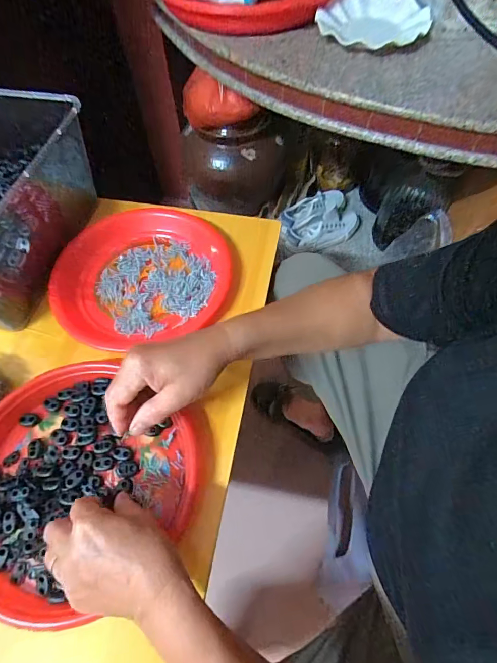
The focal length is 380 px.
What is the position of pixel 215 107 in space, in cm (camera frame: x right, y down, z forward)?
(-7.8, -52.8, 90.0)

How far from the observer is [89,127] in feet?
3.065

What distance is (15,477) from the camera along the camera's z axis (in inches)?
15.03

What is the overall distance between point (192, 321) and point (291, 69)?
458 millimetres

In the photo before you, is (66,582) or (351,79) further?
(351,79)

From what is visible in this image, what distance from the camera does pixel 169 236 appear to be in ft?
1.815

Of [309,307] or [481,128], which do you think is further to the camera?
[481,128]

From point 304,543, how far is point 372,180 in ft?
3.333

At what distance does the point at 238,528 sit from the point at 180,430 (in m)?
0.506

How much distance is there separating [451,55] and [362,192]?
56.7cm

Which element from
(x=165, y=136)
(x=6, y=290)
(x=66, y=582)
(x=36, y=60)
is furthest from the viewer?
(x=165, y=136)

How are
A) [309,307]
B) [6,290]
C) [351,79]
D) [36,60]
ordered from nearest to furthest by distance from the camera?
[309,307] < [6,290] < [351,79] < [36,60]

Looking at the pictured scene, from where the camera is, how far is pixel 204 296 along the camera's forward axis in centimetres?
48.9

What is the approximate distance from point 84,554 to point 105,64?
0.911 meters

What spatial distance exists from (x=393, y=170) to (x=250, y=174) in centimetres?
45.0

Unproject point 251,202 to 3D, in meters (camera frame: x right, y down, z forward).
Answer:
(0.009, -0.379, 1.121)

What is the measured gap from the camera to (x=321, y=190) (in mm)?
1171

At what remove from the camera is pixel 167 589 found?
0.886 ft

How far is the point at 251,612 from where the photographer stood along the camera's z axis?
27.80 inches

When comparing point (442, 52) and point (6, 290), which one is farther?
point (442, 52)

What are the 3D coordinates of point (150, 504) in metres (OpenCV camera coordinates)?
(-0.098, 0.172, 0.371)

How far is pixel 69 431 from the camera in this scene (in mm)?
408

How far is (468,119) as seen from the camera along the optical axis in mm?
544
